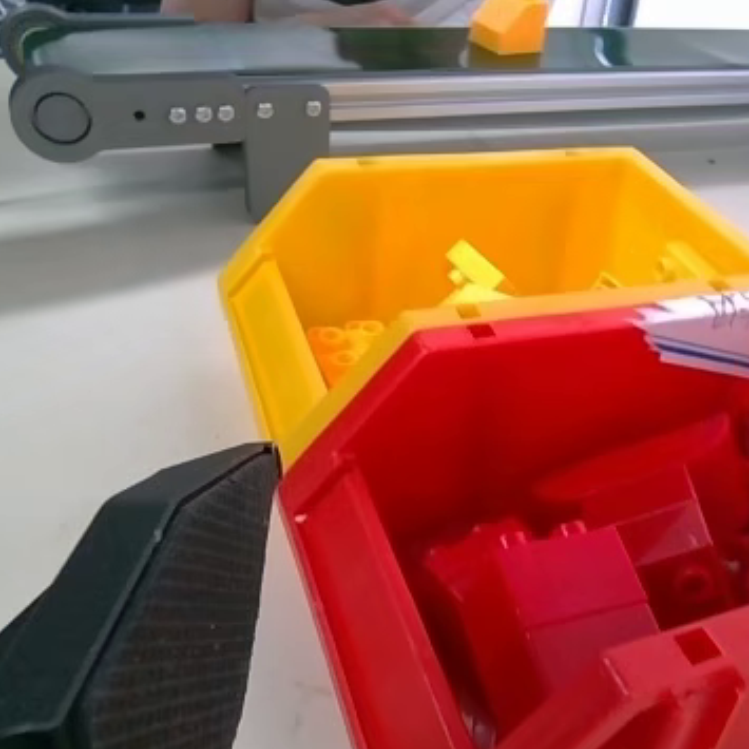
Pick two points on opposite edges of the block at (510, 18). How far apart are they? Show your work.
Real size ≈ 4.3 cm
Endpoints: (474, 11), (547, 26)
Apparent size = √((547 - 474)² + (26 - 11)²) = 75 px
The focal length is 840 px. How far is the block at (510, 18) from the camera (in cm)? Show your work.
Depth = focal length × real size / apparent size = 840 × 4.3 / 75 = 48.2 cm
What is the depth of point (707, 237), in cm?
29.7
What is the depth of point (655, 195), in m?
0.323
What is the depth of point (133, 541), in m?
0.071
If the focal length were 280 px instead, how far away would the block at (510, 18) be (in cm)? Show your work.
Depth = focal length × real size / apparent size = 280 × 4.3 / 75 = 16.1 cm
